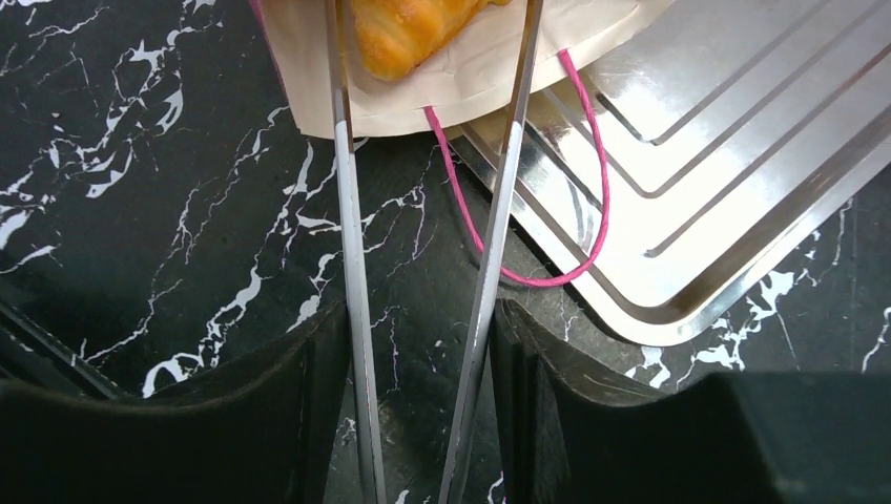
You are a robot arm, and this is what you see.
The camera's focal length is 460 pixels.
Prompt: Would lifting the polished steel tray @ 744,89 straight up in the picture leave it on the right side of the image?
Response: yes

Prompt: If an object sitting exactly at the photo's centre swapped places with the polished steel tray @ 744,89, which way would the polished steel tray @ 744,89 move, right or left?
Response: left

